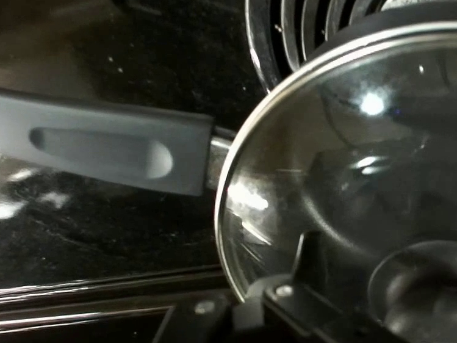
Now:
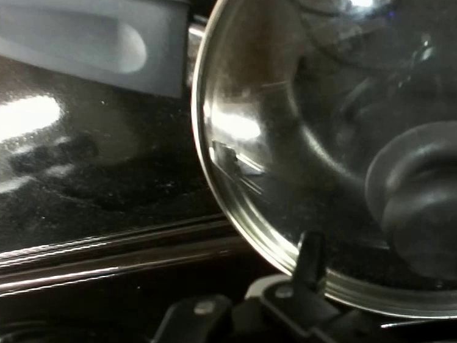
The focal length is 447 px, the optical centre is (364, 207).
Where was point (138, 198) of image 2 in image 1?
[140, 245]
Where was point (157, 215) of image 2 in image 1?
[157, 262]
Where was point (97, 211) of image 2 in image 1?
[99, 255]
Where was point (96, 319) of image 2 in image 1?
out of view
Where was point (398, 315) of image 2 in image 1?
out of view
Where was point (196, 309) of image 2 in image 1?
on the gripper
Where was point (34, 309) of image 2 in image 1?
out of view
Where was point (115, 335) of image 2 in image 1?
out of view
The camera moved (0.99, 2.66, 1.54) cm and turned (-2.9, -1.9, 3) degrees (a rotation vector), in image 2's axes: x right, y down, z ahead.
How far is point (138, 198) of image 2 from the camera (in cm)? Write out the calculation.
Same point in image 1: (140, 245)
Lens distortion: small
Without the rotation = (140, 245) rotated by (2.9, 1.9, -3) degrees = (161, 233)
Parallax in y = 233 − 198 = 35 px
Pixels from centre = 233 − 207 = 26 px
Depth = (focal length × move down − pixels from centre × move ahead) ÷ parallax = (447 × 2.66 − 26 × 1.54) ÷ 35 = (1189.02 − 40.04) ÷ 35 = 1148.98 ÷ 35 = 32.8 cm
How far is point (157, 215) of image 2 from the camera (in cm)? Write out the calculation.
Same point in image 1: (157, 262)
Lens distortion: small
Without the rotation = (157, 262) rotated by (2.9, 1.9, -3) degrees = (178, 249)
Parallax in y = 249 − 215 = 34 px
Pixels from centre = 249 − 207 = 42 px
Depth = (focal length × move down − pixels from centre × move ahead) ÷ parallax = (447 × 2.66 − 42 × 1.54) ÷ 34 = (1189.02 − 64.68) ÷ 34 = 1124.34 ÷ 34 = 33.1 cm
